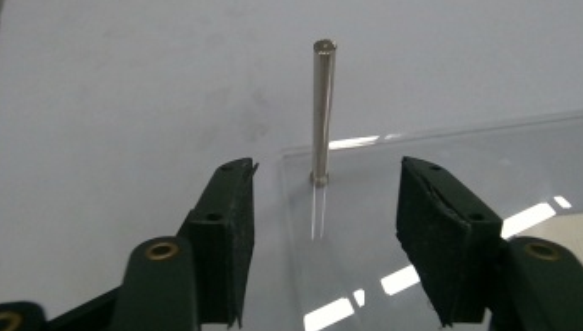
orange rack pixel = not found
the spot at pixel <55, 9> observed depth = 23.3 cm
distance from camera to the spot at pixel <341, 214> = 14.7 cm
